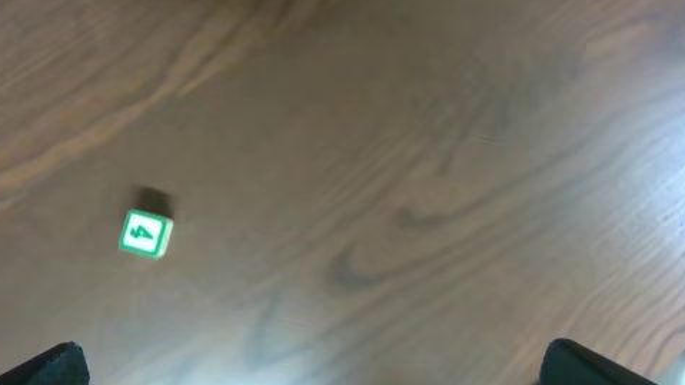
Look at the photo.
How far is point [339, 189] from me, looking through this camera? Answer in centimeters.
39.4 centimeters
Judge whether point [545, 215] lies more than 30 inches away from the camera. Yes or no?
no
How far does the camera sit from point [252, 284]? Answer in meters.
0.373 meters
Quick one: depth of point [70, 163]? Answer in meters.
0.350 meters
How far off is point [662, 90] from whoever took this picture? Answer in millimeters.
467 millimeters
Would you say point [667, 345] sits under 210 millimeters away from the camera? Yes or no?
no
